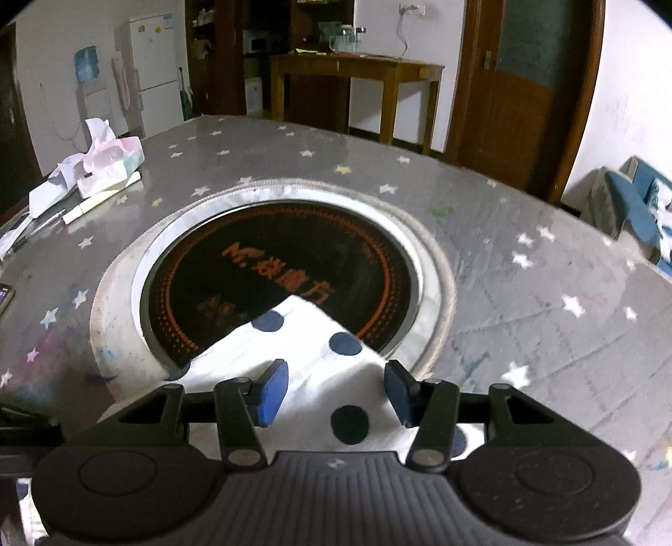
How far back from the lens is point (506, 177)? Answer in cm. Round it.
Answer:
195 centimetres
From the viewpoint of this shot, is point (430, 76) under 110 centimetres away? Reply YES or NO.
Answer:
NO
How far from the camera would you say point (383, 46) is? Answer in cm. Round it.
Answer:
169 centimetres
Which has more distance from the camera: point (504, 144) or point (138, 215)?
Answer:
point (504, 144)
